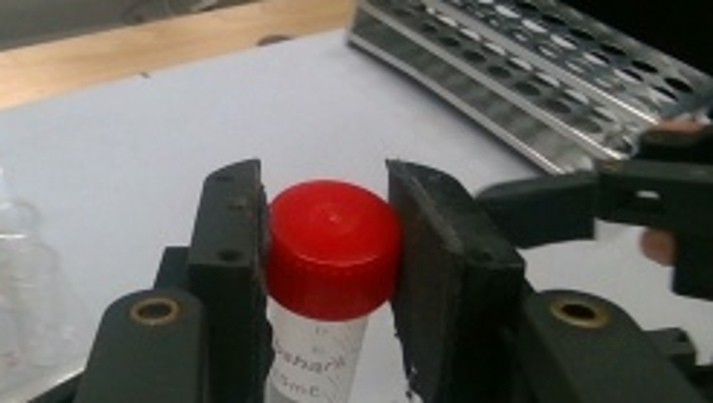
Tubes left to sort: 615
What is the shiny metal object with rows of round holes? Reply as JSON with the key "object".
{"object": "test tube rack"}
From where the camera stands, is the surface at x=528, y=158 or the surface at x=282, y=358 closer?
The surface at x=282, y=358 is closest.
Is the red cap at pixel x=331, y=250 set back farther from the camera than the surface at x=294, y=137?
no
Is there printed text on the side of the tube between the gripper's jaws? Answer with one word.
Yes
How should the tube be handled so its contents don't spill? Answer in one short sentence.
Keep it upright and grip it firmly without crushing it.
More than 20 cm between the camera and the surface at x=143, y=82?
yes
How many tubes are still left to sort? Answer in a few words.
615 tubes
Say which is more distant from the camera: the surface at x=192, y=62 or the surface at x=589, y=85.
Looks like the surface at x=192, y=62.
